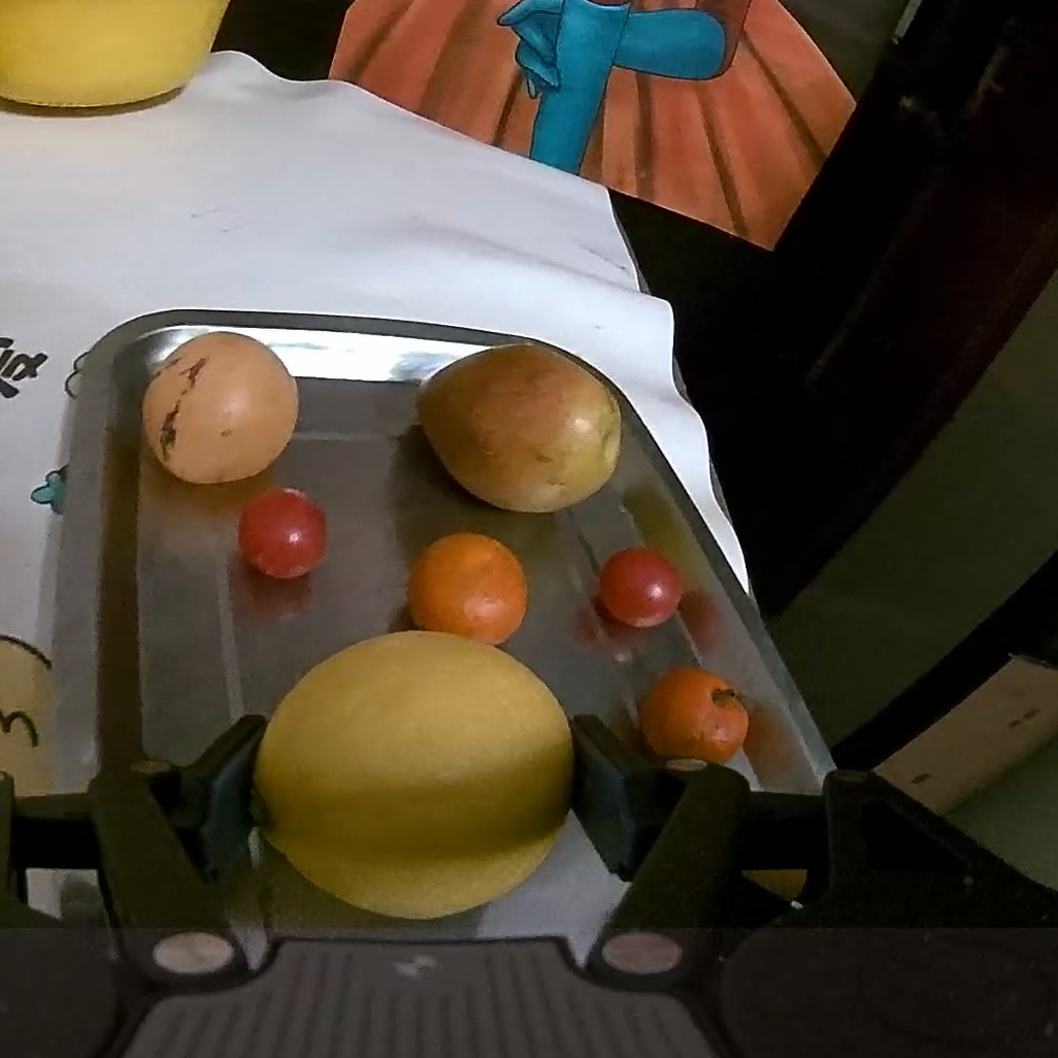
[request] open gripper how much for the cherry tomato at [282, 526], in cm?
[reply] 2.5cm
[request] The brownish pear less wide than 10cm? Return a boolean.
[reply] True
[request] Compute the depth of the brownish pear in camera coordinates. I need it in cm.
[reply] 22.3cm
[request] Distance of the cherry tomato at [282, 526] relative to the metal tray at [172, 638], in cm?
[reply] 4.2cm
